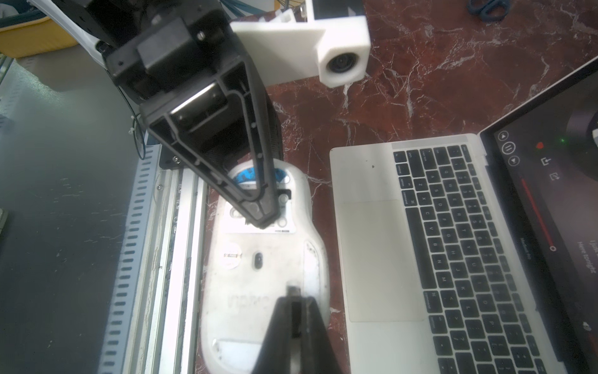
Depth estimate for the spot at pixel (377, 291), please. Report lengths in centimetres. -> 26.5 cm
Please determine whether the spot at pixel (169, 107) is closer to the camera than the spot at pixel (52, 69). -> yes
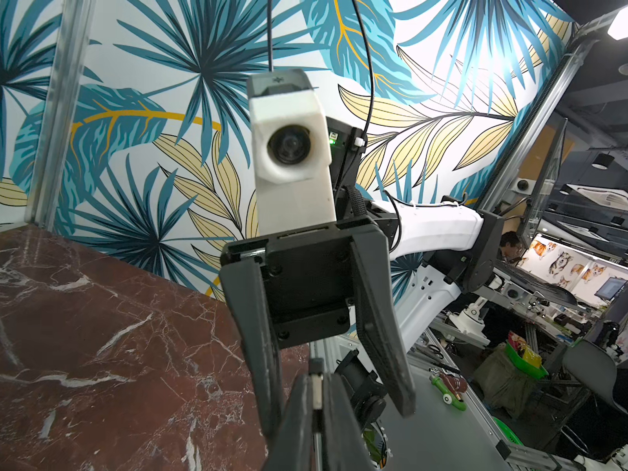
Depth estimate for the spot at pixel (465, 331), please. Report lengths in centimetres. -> 120.6 cm
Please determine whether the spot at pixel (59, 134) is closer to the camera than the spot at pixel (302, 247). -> no
